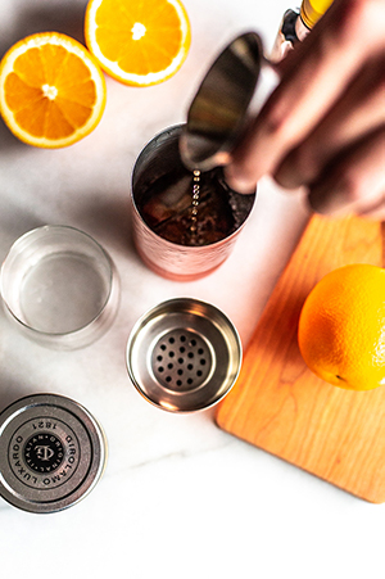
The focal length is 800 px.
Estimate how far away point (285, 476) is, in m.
0.554
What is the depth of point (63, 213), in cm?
56.3
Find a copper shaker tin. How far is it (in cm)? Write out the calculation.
Pixel: (176, 213)
Edges: (153, 139), (207, 274)
Apparent size = sqrt((207 - 153)^2 + (274 - 139)^2) = 145 px
Actual size ≈ 9.8 cm
Depth = focal length * actual size / apparent size = 800 * 9.8 / 145 = 54.1 cm
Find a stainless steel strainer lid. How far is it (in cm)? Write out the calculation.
Pixel: (184, 354)
Edges: (132, 381), (235, 329)
Apparent size = sqrt((235 - 132)^2 + (381 - 329)^2) = 115 px
Actual size ≈ 8.0 cm
Depth = focal length * actual size / apparent size = 800 * 8.0 / 115 = 55.7 cm
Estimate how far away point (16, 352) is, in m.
0.549
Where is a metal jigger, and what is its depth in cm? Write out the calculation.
Pixel: (226, 103)
Edges: (191, 170), (259, 37)
Apparent size = sqrt((259 - 191)^2 + (170 - 37)^2) = 149 px
Actual size ≈ 8.3 cm
Depth = focal length * actual size / apparent size = 800 * 8.3 / 149 = 44.6 cm
